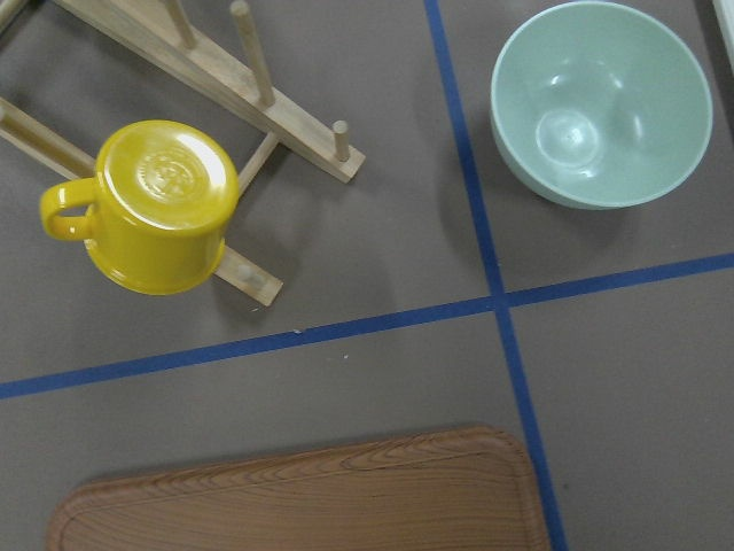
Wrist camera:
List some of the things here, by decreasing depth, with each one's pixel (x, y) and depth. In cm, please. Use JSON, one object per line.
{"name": "light green bowl", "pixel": [595, 105], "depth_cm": 36.0}
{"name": "brown wooden tray", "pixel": [475, 488], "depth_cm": 32.6}
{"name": "yellow mug", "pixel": [156, 209], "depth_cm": 25.0}

